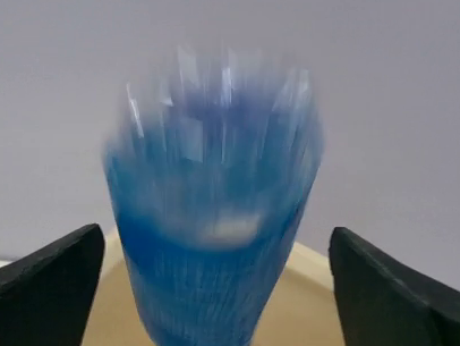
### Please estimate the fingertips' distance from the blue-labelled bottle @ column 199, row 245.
9 millimeters

